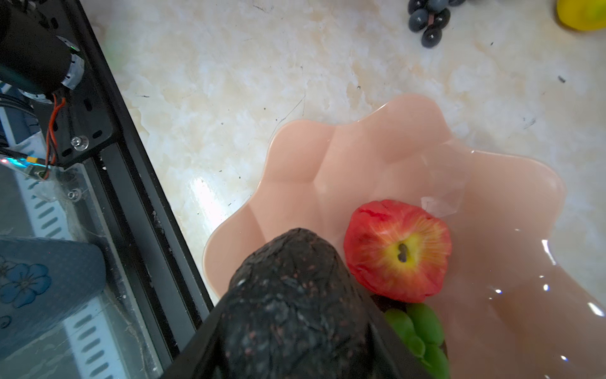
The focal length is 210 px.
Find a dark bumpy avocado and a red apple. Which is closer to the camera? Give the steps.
Dark bumpy avocado: at (301, 338), depth ≈ 5.9 cm
Red apple: at (396, 245), depth ≈ 13.5 cm
Depths: 5.9 < 13.5
Closer to the camera: dark bumpy avocado
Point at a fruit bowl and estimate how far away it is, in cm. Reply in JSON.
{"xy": [525, 324], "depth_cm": 14.9}
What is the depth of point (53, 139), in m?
0.204
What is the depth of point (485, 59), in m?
0.225
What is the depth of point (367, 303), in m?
0.080
